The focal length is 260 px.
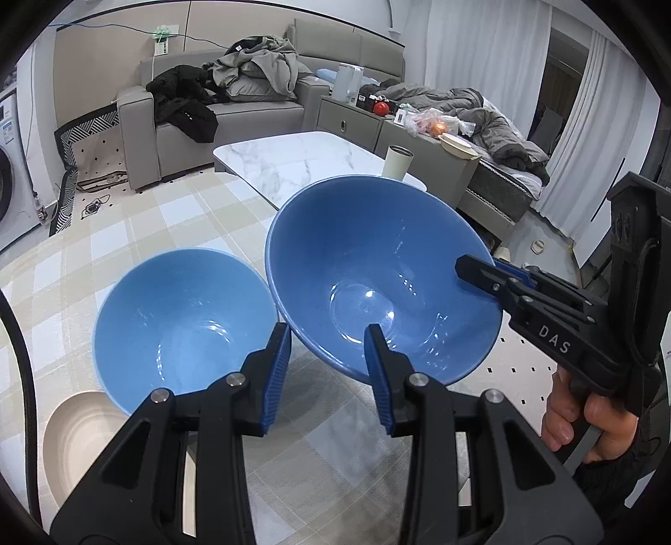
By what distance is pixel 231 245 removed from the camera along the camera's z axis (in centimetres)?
48.4

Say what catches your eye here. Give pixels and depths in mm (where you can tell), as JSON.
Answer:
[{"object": "beige plate", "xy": [75, 436]}, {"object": "large blue bowl", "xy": [377, 273], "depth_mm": 234}, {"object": "checked worktop", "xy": [126, 234], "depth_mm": 423}]

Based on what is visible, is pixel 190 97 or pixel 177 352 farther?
pixel 190 97

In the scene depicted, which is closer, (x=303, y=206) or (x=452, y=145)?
(x=303, y=206)

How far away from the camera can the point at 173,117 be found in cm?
130.5

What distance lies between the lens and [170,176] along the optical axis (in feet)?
5.438

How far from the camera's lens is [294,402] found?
12.07 inches

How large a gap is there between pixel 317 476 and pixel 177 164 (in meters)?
2.063

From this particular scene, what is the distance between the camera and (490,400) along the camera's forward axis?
6.3 centimetres

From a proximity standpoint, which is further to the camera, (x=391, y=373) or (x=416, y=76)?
(x=416, y=76)

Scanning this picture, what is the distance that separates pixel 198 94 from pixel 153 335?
1978 mm

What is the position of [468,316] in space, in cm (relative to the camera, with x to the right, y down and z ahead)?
(11.1, 3.7, 17.8)

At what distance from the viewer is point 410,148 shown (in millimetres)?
1468

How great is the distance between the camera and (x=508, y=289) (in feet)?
0.470

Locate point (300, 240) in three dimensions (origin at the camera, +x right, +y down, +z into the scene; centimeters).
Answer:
(-1.9, -2.1, 19.1)

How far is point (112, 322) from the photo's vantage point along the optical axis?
212mm

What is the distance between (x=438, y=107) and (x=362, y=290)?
250.6cm

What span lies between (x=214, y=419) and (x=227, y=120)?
2.106m
